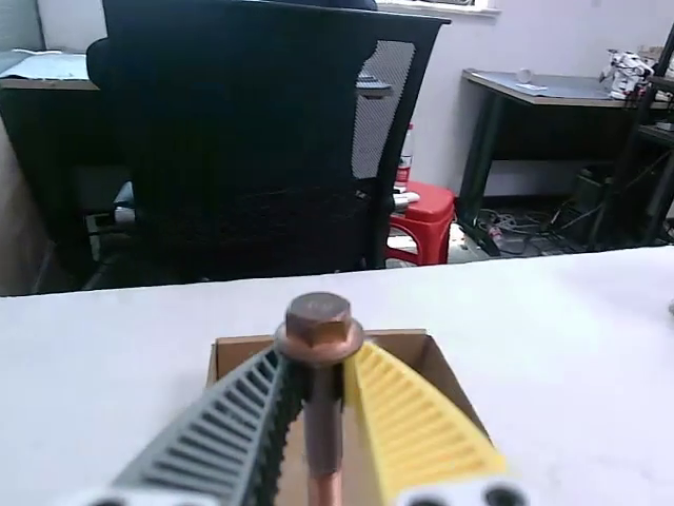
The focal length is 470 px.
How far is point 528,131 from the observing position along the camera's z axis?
2056 millimetres

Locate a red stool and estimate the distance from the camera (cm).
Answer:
[427, 216], 131.7 cm

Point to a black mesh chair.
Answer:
(242, 137)

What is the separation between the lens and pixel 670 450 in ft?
1.132

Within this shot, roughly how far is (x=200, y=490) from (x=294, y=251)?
27.95 inches

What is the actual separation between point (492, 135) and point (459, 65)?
12.41 inches

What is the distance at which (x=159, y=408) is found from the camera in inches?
12.97

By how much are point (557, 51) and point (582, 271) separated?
1.797m

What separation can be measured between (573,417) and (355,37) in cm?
53.8

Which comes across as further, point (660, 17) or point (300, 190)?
point (660, 17)

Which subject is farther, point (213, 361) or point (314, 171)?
point (314, 171)

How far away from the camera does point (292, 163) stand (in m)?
0.716

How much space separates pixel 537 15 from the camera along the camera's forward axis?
6.377ft

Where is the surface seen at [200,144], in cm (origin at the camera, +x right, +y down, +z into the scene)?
(-19.0, -15.3, 66.4)

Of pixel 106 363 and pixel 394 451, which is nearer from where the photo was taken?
pixel 394 451

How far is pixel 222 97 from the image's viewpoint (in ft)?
2.116

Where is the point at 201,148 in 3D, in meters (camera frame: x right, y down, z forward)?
(-0.190, -0.149, 0.667)

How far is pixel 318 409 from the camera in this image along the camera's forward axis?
12.4 centimetres

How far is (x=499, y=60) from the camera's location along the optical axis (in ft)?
6.523
